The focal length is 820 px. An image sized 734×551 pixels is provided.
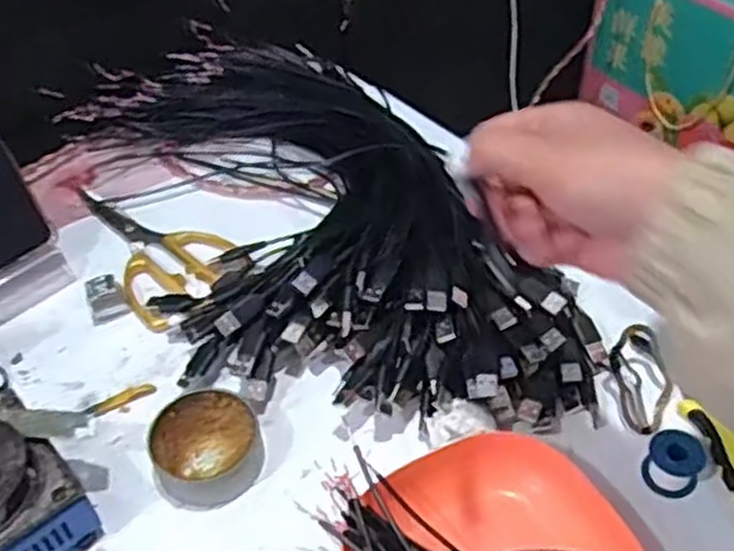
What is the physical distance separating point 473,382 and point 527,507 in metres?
0.08

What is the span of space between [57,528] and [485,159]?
29.2 centimetres

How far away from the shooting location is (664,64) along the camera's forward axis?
3.356 feet

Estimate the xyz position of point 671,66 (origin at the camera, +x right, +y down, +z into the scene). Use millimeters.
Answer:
(375, -258, 1015)

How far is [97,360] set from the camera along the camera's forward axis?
1.797ft

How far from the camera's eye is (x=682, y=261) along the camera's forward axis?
32.8 cm

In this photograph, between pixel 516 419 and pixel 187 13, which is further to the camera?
pixel 187 13

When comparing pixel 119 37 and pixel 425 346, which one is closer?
pixel 425 346

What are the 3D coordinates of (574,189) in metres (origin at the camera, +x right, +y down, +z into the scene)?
(0.088, -0.037, 0.350)

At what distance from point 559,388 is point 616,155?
8.09 inches

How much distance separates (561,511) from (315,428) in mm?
155

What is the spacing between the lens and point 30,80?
26.04 inches

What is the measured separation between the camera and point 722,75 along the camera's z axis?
3.147 ft

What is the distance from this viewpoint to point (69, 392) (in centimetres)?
52.8

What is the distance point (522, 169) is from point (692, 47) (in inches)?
28.84

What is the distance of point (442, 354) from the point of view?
0.50 meters

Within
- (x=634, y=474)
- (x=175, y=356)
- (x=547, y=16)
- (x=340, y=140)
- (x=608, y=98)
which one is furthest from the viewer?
(x=608, y=98)

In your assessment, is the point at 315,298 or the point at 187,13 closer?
the point at 315,298

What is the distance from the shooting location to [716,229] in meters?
0.32

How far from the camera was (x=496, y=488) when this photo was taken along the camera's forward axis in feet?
1.50

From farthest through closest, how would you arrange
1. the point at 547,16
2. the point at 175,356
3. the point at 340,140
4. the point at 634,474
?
1. the point at 547,16
2. the point at 340,140
3. the point at 175,356
4. the point at 634,474

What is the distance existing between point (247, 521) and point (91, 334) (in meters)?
0.19

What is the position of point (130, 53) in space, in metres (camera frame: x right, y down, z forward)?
(-0.203, -0.191, 0.706)
